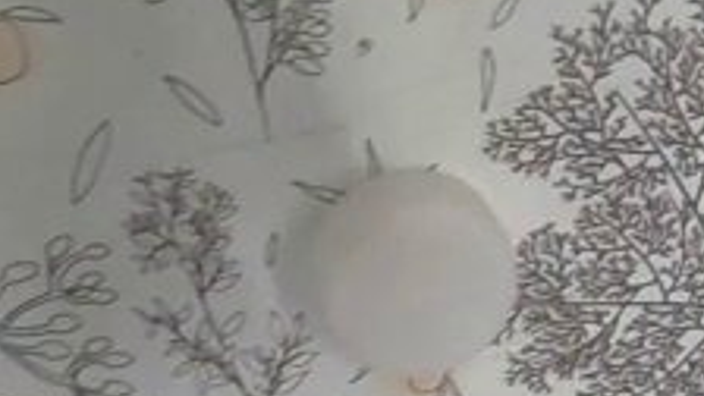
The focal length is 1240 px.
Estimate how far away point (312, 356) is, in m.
0.21
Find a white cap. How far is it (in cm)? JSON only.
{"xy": [410, 275], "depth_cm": 20.5}
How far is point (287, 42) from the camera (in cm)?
18.6
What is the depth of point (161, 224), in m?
0.20
